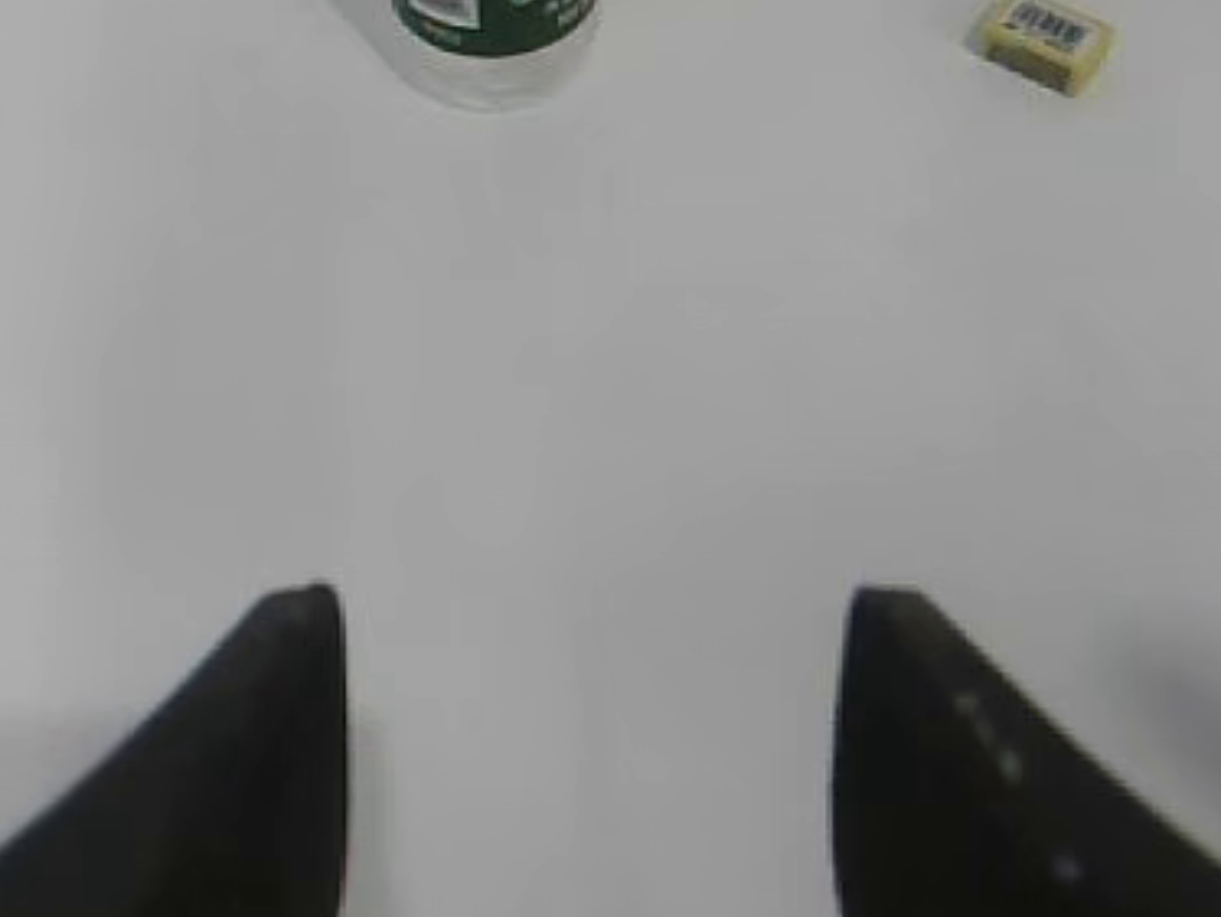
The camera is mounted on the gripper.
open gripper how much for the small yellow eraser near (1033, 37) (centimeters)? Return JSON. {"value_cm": 2.4}
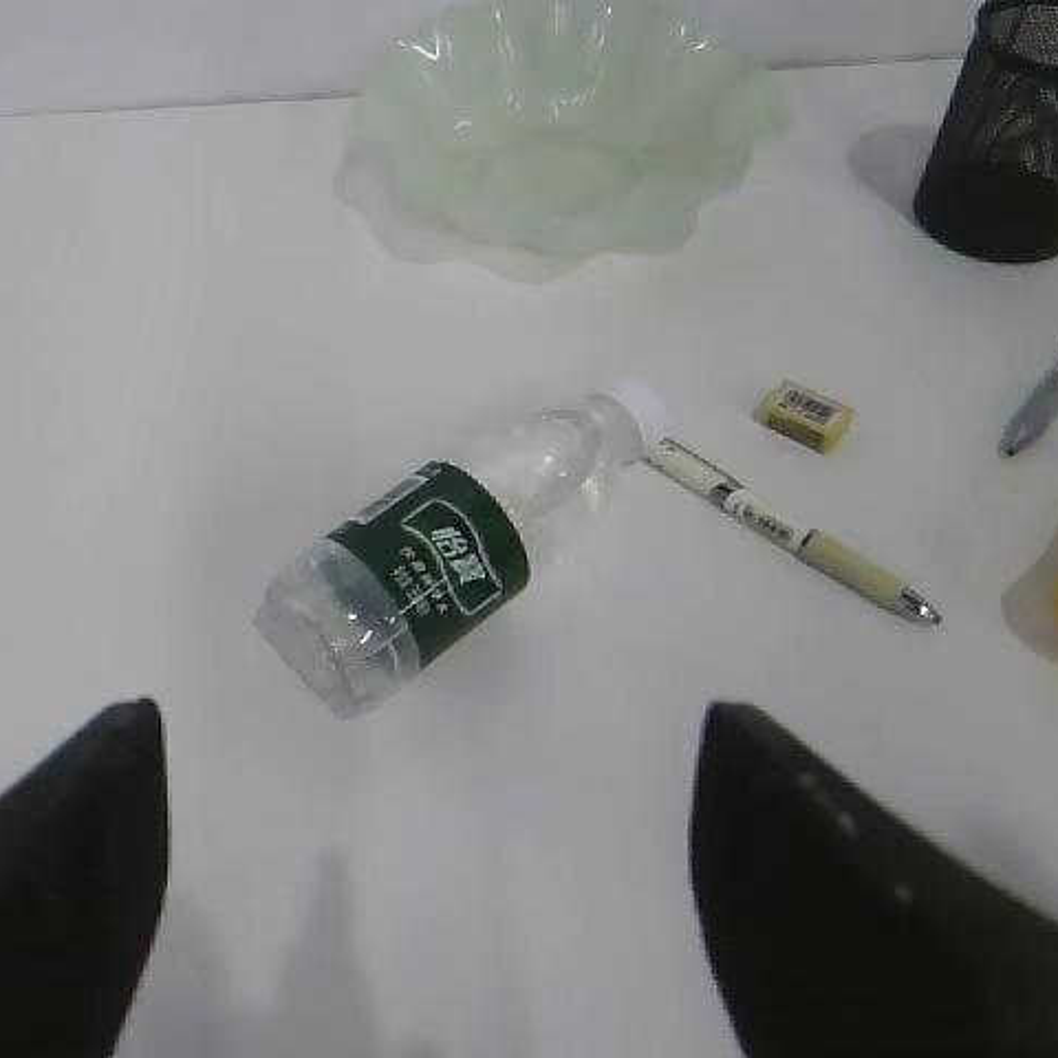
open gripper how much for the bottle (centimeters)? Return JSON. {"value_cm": 5.6}
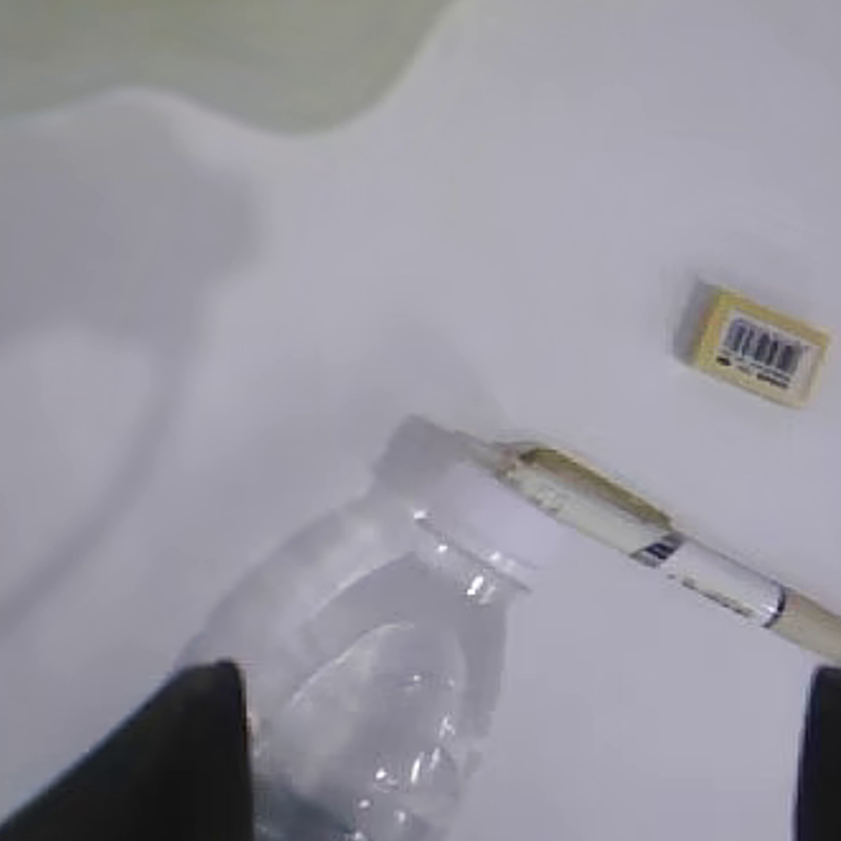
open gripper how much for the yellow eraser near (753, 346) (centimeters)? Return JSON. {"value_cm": 2.2}
